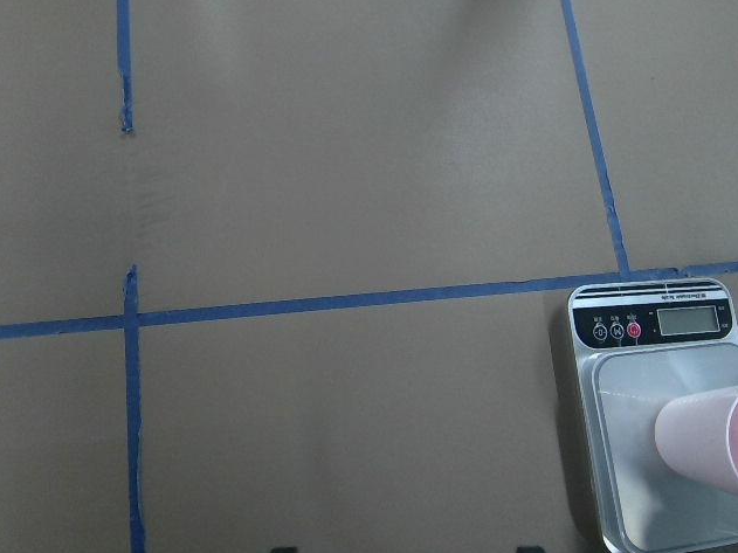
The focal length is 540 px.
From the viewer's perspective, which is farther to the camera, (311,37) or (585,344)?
(311,37)

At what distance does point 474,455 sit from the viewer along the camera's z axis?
0.413m

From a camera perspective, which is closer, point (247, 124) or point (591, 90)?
point (247, 124)

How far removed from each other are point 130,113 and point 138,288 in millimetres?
141

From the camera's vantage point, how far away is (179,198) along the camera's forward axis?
42.1cm

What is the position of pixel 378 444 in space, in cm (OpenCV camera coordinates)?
(0.7, 12.5, 40.5)

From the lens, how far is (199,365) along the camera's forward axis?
15.65 inches

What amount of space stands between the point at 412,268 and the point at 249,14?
0.841 feet

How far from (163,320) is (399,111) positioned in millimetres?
256

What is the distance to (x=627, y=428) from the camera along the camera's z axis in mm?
402

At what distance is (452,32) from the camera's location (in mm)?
489

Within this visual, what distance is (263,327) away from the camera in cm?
41.0

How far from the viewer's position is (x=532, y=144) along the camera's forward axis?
0.477 metres

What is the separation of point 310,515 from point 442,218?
0.250m

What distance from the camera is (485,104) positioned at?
47.9cm

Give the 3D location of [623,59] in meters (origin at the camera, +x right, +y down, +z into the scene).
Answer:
(0.239, -0.204, 0.510)

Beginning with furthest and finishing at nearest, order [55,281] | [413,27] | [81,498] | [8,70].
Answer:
[413,27] → [8,70] → [55,281] → [81,498]

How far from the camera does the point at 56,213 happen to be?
405mm

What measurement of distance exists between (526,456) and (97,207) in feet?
1.241

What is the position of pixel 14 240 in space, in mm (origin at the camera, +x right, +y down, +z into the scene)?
(-259, -27, 397)

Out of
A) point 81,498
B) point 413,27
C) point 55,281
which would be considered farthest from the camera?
point 413,27

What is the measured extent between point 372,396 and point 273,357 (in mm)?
81

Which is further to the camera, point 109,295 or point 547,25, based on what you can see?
point 547,25
